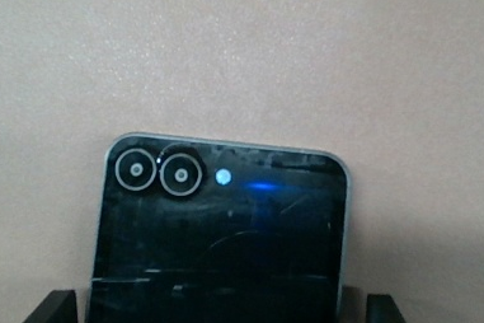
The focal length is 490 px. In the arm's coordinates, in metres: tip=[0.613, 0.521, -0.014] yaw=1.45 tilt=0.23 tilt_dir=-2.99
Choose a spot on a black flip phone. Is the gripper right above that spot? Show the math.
Black flip phone: pixel (214, 296)
Where the gripper would land: (226, 305)
Gap right in the image ≈ -0.001 m
Gap up in the image ≈ 0.008 m
Image right, in the arm's axes = (cos(yaw), sin(yaw)) = (cos(1.45), sin(1.45)) = (0.121, 0.993)
Image up, in the arm's axes = (-sin(yaw), cos(yaw)) = (-0.993, 0.121)
Move = gap right * image right + gap up * image up = -0.001 * (0.121, 0.993) + 0.008 * (-0.993, 0.121) = (-0.008, 0.000) m
Goal = tip + move = (0.613, 0.521) + (-0.008, 0.000) = (0.605, 0.521) m
Length of the move = sqrt((-0.008)^2 + 0.000^2) = 0.008 m
Lined up (within 0.02 m)? 0.008 < 0.02, so yes
